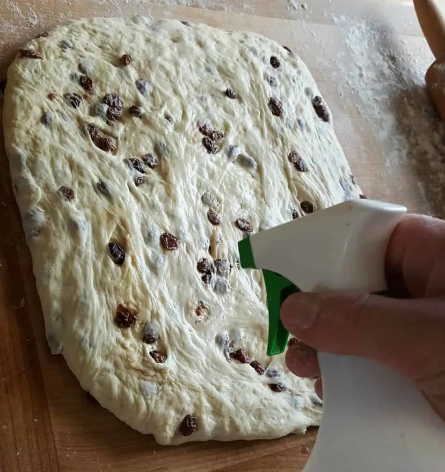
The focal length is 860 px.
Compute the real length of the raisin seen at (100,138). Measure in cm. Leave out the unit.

2.2

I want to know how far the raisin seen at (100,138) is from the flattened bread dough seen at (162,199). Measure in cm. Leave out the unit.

5.1

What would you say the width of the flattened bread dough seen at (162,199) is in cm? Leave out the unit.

25.5

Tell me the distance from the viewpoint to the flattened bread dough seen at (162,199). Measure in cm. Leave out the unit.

51.3

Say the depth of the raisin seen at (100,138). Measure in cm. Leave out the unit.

50.9

